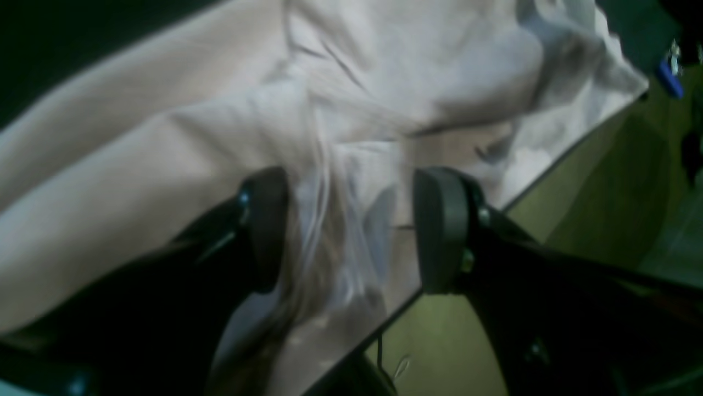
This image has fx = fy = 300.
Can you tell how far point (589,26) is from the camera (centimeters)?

Around 17.5cm.

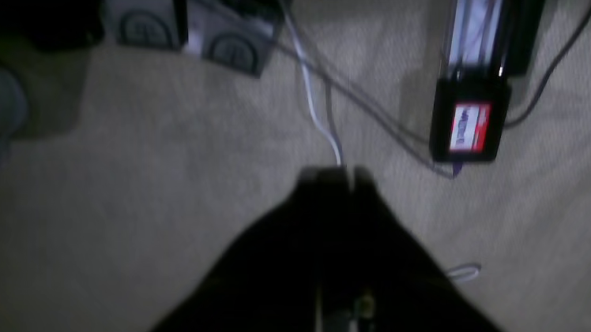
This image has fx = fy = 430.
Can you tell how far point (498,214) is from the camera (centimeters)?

Around 67.9cm.

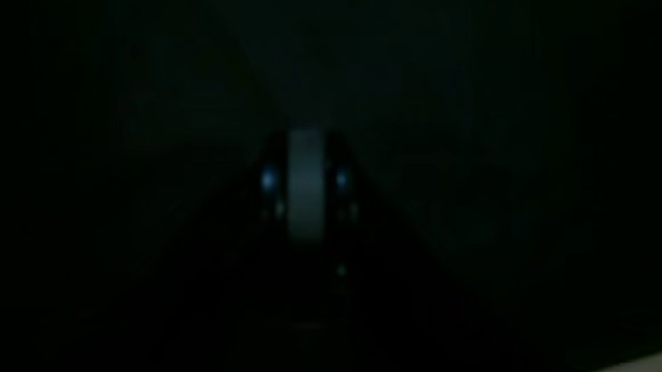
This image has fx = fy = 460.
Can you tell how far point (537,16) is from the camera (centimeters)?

Around 11.5cm.

